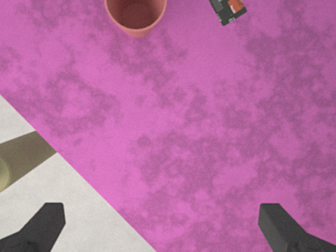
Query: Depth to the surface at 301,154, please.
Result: 54.7 centimeters
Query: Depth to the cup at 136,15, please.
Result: 47.5 centimeters
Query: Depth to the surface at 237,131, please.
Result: 52.8 centimeters
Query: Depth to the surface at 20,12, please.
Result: 45.9 centimeters
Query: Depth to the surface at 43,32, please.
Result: 46.8 centimeters
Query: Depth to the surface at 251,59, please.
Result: 51.1 centimeters
